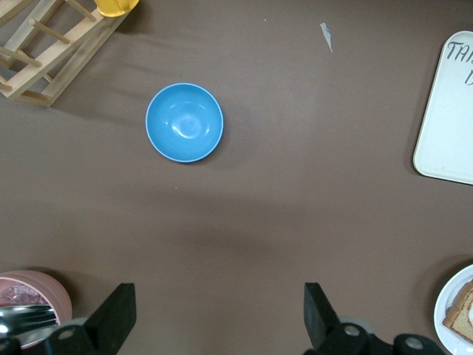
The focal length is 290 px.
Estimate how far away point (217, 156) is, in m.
0.549
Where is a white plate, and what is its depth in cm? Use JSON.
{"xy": [444, 149], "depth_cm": 54.1}
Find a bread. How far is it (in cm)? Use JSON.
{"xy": [457, 319], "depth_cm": 54.8}
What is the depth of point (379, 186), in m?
0.553
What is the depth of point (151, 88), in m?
0.533
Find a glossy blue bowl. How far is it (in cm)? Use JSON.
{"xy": [185, 116], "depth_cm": 53.0}
